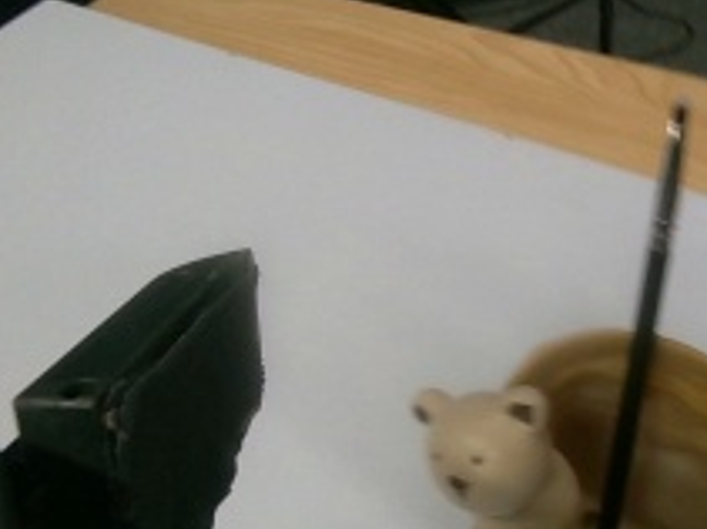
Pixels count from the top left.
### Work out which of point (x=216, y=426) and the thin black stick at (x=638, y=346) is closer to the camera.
point (x=216, y=426)

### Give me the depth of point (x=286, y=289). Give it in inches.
12.9

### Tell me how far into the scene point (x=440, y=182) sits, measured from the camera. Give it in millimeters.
342

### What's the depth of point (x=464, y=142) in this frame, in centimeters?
35.6

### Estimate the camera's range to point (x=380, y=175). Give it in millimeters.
357

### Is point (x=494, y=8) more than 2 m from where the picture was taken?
nope

